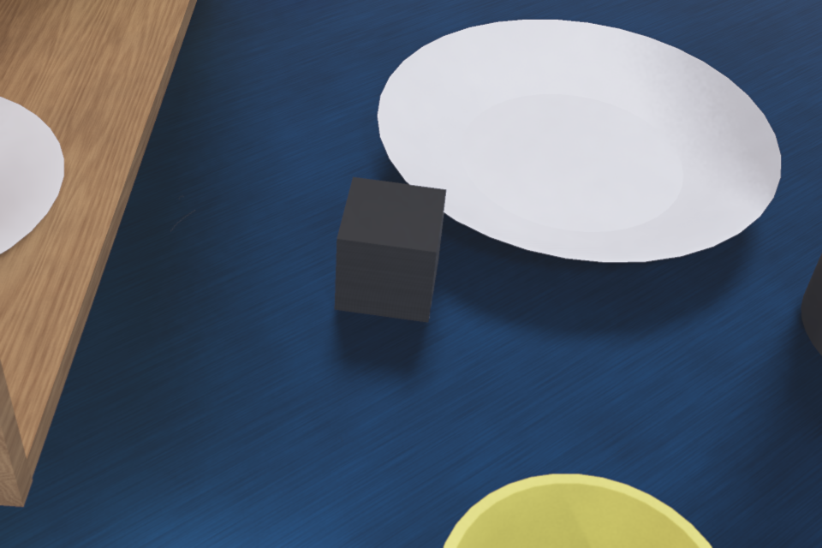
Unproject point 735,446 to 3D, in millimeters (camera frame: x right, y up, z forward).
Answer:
(128, -68, 447)

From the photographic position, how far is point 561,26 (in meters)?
0.62

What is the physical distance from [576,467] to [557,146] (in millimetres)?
198

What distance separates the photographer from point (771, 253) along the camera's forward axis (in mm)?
533

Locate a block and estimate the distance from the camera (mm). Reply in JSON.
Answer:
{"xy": [389, 249], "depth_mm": 459}

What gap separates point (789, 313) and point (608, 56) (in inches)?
7.36

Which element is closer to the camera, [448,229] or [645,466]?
[645,466]

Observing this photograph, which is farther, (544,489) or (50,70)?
(50,70)

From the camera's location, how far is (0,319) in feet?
1.49

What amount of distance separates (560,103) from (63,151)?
0.25 m

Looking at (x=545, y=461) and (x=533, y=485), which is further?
(x=545, y=461)

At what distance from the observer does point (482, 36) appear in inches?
24.12

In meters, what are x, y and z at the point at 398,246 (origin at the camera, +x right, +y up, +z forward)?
(-0.005, 0.011, 0.458)

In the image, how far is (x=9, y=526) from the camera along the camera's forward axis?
0.40m

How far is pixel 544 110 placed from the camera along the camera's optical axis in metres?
0.60

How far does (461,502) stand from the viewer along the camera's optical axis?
1.373 ft

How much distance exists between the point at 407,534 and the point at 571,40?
0.32m

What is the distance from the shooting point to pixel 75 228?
495 mm
